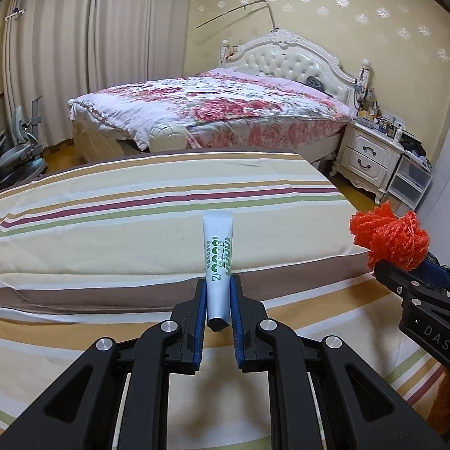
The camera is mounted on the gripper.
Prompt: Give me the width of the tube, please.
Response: It's about 1.5 cm across.

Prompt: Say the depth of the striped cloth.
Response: Its depth is about 17.6 cm.

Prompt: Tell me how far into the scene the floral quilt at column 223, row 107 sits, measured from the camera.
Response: It's about 62.6 cm away.

